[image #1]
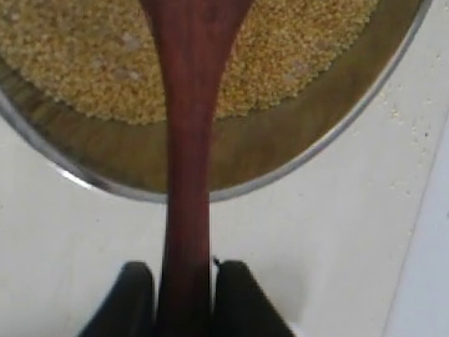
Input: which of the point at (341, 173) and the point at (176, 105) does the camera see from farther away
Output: The more distant is the point at (341, 173).
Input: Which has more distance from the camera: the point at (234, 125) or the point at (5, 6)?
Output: The point at (234, 125), by depth.
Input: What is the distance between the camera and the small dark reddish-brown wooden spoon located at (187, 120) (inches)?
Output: It's roughly 4.2 inches from the lens.
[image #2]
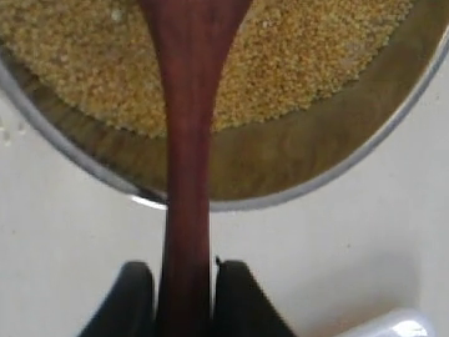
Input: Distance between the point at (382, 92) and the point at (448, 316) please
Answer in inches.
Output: My estimate is 8.6 inches.
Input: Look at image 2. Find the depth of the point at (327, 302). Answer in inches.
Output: It's 11.0 inches away.
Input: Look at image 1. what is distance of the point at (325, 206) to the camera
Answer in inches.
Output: About 12.1 inches from the camera.
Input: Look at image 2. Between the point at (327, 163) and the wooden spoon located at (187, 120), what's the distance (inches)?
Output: Around 2.2 inches, point to point.
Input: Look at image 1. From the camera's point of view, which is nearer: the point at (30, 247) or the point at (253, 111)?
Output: The point at (253, 111) is nearer.
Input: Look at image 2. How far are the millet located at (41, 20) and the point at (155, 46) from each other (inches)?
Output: Around 1.1 inches.
